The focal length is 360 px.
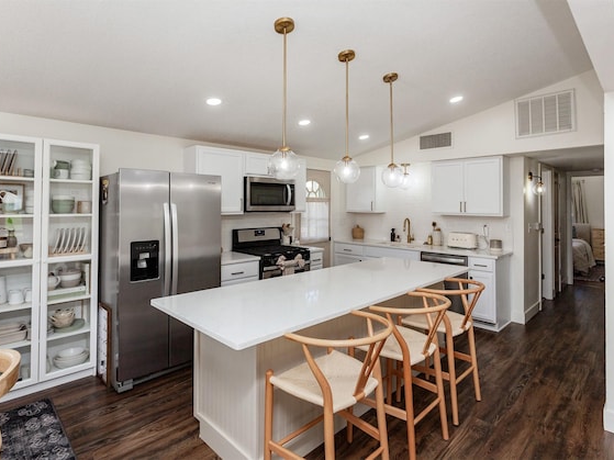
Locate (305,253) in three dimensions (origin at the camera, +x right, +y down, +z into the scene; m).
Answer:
(-0.01, 0.28, 4.32)

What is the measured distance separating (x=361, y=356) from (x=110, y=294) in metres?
2.07

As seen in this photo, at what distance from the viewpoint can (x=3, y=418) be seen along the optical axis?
2.39 metres

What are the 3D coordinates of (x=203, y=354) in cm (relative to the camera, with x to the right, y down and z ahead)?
(-62, 75, 214)

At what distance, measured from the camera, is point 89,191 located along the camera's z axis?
313 cm

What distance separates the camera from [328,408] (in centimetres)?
147

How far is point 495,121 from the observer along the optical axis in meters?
4.32

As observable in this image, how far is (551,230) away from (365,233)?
2.79m

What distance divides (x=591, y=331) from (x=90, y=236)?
5.40 m

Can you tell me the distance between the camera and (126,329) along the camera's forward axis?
283 centimetres

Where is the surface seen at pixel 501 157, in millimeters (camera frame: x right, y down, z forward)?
(2303, -860, 4281)

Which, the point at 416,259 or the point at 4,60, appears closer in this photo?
the point at 4,60

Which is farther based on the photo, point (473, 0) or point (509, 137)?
point (509, 137)

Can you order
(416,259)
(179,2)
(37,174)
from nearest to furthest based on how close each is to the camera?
(179,2) < (37,174) < (416,259)

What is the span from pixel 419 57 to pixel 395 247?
2588 mm

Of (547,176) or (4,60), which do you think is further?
(547,176)

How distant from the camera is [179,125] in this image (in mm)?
3605

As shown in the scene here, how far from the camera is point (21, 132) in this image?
289 cm

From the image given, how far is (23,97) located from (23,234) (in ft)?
3.51

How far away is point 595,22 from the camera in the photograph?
63.0 inches

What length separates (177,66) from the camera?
2573mm

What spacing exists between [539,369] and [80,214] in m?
4.21

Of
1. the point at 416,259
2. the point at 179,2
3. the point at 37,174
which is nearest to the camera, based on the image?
the point at 179,2
